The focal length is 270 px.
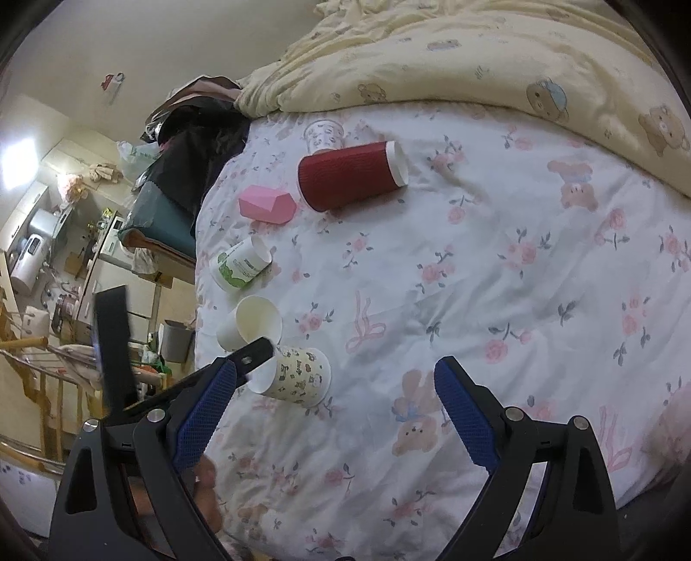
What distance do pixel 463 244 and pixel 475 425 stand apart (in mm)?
206

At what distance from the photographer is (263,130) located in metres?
0.702

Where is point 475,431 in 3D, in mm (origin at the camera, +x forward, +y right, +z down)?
(71, 47, 49)

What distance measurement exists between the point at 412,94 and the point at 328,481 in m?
0.522

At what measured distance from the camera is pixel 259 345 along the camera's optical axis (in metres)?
0.201

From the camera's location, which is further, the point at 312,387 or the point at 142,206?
the point at 142,206

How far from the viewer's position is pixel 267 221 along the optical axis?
44.7 centimetres

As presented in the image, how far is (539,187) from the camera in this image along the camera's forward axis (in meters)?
0.191

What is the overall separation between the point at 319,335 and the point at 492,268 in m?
0.204

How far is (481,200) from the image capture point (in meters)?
0.236

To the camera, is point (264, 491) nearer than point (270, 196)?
Yes

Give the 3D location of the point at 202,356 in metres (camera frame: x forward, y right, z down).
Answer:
(0.422, -0.236, 0.124)

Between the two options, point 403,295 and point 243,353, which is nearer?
point 243,353

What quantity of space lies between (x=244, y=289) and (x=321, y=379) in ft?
0.766

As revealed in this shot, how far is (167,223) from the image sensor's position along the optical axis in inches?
22.79

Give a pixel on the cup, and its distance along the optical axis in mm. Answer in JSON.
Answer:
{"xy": [298, 376], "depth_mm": 252}

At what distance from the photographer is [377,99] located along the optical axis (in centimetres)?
37.2

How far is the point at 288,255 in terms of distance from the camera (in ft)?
1.311

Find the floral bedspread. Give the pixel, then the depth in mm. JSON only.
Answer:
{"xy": [497, 281], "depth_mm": 207}
